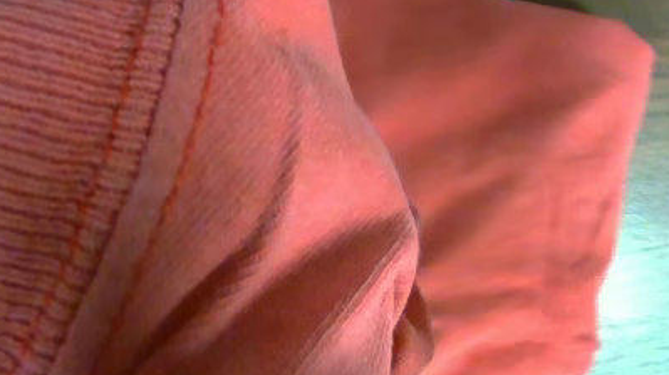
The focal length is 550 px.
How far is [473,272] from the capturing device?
22.3cm

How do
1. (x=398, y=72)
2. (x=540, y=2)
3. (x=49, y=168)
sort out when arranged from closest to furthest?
(x=49, y=168), (x=398, y=72), (x=540, y=2)

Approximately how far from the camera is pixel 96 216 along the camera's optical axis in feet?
0.229

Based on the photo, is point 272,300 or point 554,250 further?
point 554,250

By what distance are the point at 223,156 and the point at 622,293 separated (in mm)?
273

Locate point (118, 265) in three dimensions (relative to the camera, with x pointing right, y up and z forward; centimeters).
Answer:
(-2.8, -1.0, 7.0)

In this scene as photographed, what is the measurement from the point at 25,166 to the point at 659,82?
28.0 centimetres

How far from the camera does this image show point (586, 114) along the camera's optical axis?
0.743 ft

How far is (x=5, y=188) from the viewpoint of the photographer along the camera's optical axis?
0.068 metres

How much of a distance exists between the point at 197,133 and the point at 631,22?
24.8cm

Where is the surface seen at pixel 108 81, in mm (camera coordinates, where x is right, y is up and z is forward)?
(-30, 14, 71)

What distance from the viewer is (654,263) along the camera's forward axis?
0.930 ft

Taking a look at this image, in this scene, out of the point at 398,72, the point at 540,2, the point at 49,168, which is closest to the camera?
the point at 49,168

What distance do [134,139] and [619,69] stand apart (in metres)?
0.222

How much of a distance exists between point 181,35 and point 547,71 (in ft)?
0.623

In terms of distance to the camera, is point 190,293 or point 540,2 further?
point 540,2

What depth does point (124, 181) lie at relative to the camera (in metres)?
0.070

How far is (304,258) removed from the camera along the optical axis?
0.077 metres

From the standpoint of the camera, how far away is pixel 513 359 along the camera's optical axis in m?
0.233

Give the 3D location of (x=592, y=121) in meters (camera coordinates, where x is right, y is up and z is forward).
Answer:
(0.108, 0.028, 0.228)

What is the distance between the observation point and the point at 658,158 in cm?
27.1

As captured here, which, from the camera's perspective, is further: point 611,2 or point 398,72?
point 611,2
